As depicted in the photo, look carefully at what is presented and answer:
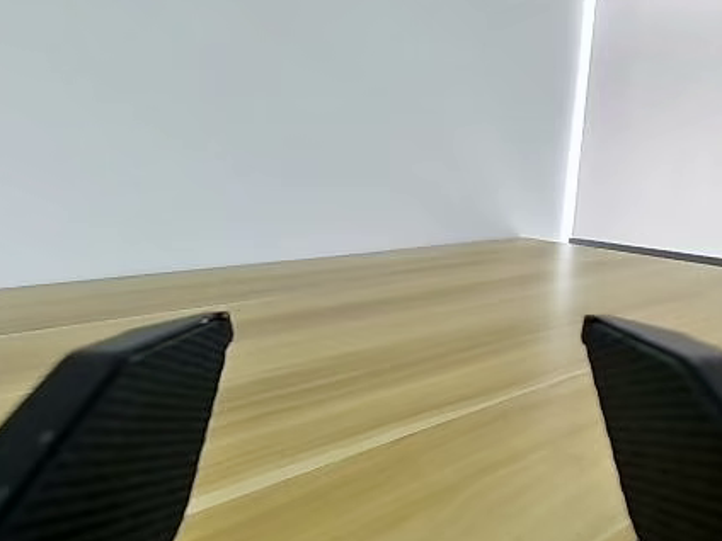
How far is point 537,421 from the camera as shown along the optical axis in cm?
31.8

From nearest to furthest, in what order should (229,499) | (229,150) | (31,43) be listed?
(229,499) < (31,43) < (229,150)

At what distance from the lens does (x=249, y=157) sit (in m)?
0.66

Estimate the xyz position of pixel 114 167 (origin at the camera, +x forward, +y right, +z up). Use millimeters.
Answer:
(603, -277, 117)

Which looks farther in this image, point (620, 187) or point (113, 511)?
point (620, 187)

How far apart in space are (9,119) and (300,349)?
1.290 ft

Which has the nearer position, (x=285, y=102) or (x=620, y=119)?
(x=285, y=102)

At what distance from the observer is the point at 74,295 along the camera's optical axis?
0.58m

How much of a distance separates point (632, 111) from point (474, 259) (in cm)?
35.5

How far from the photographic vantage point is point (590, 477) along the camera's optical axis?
26.4 centimetres

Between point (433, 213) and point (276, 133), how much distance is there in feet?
0.89

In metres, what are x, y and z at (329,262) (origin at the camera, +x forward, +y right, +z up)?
(0.721, -0.043, 0.011)

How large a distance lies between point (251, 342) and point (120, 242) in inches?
10.92

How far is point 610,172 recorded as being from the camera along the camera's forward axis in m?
0.83

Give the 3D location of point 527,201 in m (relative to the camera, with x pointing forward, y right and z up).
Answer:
(0.871, 0.287, 0.119)

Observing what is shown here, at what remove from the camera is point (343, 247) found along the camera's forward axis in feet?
2.48

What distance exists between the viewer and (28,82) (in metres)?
0.55

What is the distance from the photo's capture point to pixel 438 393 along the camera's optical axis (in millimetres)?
356

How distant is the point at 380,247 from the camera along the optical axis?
0.78 m

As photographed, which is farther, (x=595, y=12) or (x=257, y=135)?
(x=595, y=12)

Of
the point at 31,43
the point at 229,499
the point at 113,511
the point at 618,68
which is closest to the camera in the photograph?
the point at 113,511

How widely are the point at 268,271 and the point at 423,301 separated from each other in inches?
8.79

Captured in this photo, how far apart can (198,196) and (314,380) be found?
14.18 inches
